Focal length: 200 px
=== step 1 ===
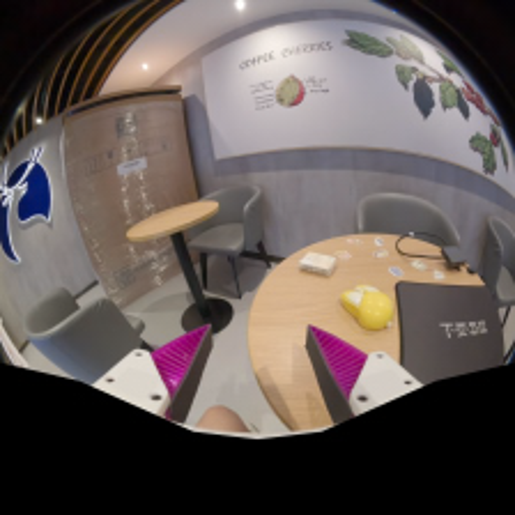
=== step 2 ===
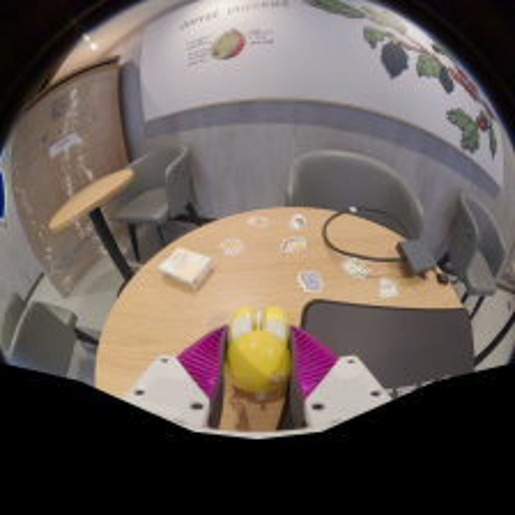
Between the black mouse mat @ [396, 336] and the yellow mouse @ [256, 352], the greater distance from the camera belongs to the black mouse mat.
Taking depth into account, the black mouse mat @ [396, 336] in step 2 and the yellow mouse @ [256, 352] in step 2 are 178 millimeters apart.
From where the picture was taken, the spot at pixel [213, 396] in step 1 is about 884 millimeters away.
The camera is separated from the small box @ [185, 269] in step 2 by 259 millimeters.
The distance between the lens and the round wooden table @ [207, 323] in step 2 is 220 millimeters.
